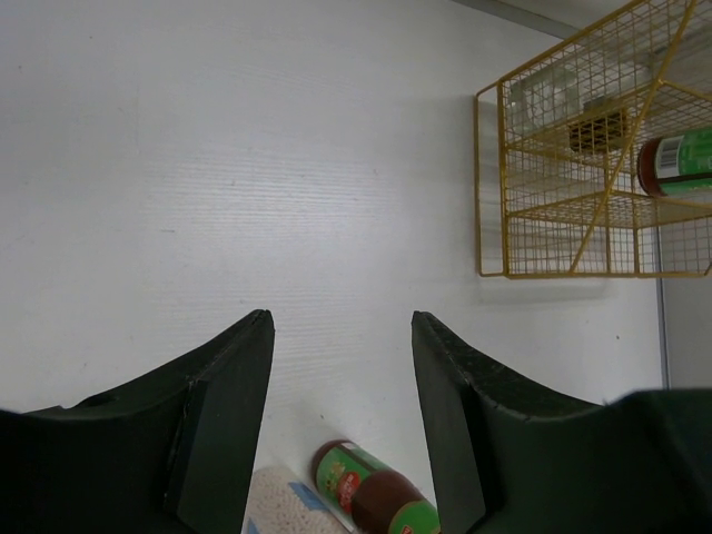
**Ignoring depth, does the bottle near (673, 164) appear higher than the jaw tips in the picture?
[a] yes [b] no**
a

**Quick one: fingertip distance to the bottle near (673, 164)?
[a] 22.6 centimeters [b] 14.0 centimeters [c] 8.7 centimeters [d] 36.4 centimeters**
d

